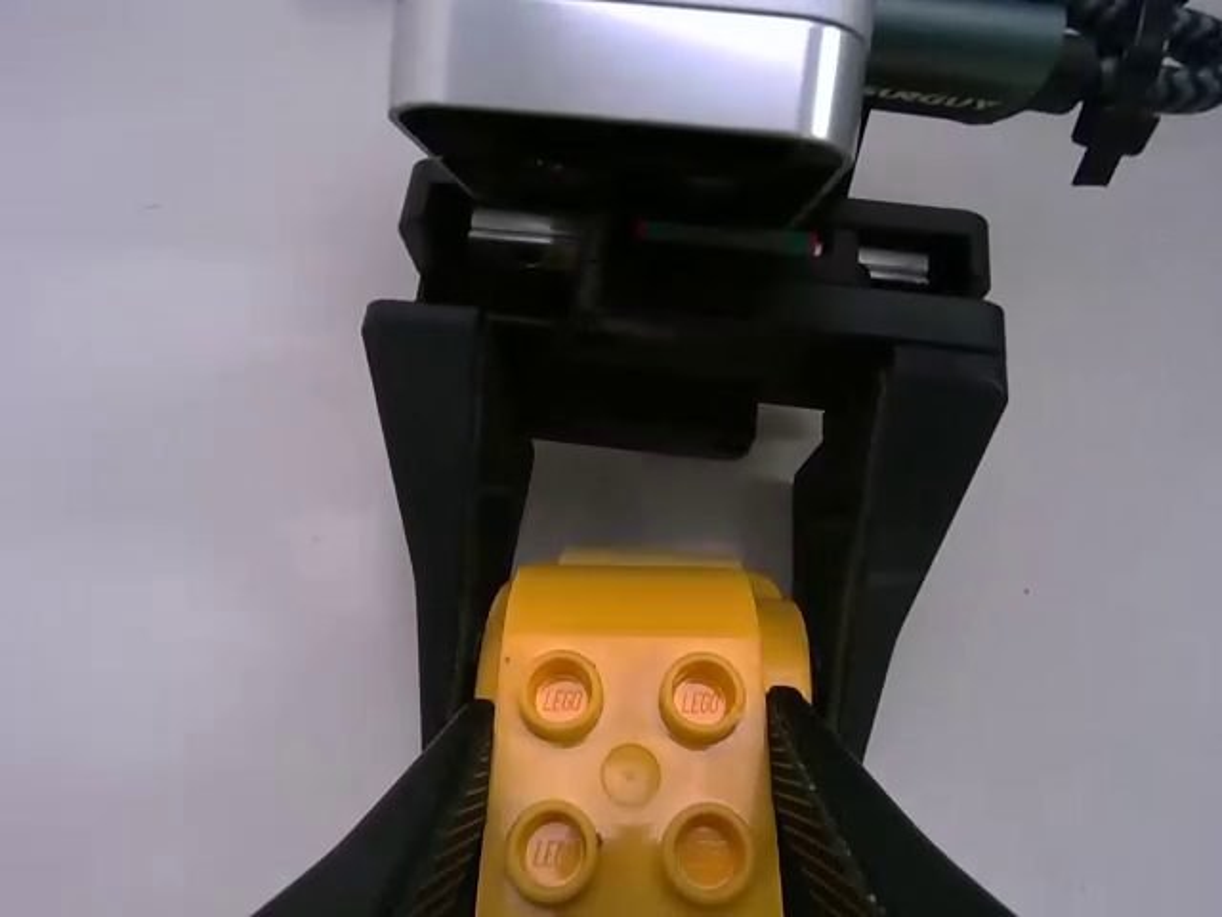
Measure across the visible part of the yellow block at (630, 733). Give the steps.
Physical span ≈ 3.1 cm
Edges: (493, 733), (768, 735)
Span in pixels = √((768 − 493)² + (735 − 733)²) = 275 px
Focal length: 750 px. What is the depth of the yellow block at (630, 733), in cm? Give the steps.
Depth = focal length × physical span / span in pixels = 750 × 3.1 / 275 = 8.5 cm
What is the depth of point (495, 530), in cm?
13.5
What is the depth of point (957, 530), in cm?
17.5
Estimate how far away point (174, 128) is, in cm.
28.2
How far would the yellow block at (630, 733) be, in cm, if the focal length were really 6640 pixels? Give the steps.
Depth = focal length × physical span / span in pixels = 6640 × 3.1 / 275 = 74.9 cm
